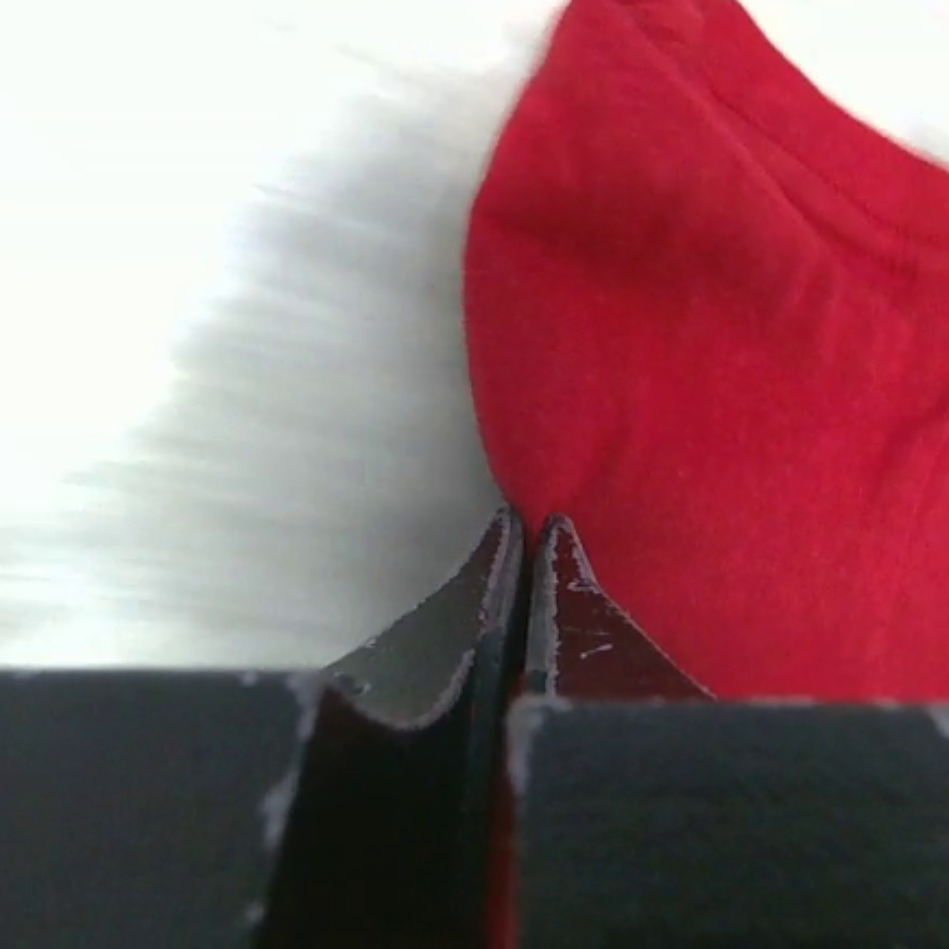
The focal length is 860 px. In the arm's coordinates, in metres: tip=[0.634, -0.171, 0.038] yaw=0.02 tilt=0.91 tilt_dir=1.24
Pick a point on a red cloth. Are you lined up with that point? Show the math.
Red cloth: pixel (886, 426)
Going straight down, the gripper lands at: (515, 523)
Gap right in the image ≈ 0.077 m
Gap up in the image ≈ 0.017 m
Image right, in the arm's axes = (cos(yaw), sin(yaw)) = (cos(0.02), sin(0.02)) = (1.000, 0.020)
Image up, in the arm's axes = (-sin(yaw), cos(yaw)) = (-0.020, 1.000)
Move = gap right · image right + gap up · image up = 0.077 · (1.000, 0.020) + 0.017 · (-0.020, 1.000) = (0.077, 0.019) m
Target = tip + move = (0.634, -0.171) + (0.077, 0.019) = (0.711, -0.152) m
Length of the move = √(0.077² + 0.019²) = 0.079 m
Lined up (within 0.02 m)? 0.079 ≥ 0.02, so no
